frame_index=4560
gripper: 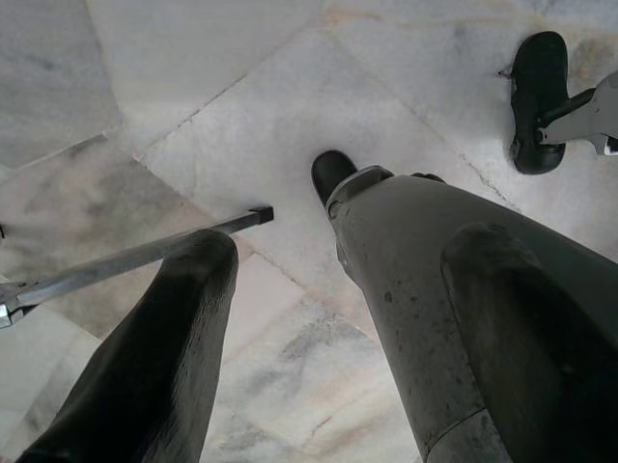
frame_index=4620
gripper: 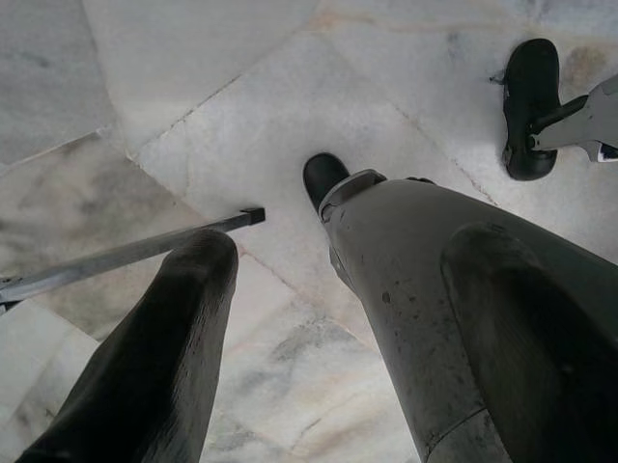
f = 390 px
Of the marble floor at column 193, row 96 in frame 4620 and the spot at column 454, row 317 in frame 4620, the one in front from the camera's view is the spot at column 454, row 317 in frame 4620.
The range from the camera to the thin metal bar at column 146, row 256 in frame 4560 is 40.9 centimetres.
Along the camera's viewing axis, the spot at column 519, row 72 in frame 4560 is 52.6 centimetres out.
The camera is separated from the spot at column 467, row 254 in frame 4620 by 8.9 centimetres.
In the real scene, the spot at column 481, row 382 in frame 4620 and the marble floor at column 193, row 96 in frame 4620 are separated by 54.2 centimetres, point to point.
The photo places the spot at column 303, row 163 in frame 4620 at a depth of 56.5 centimetres.
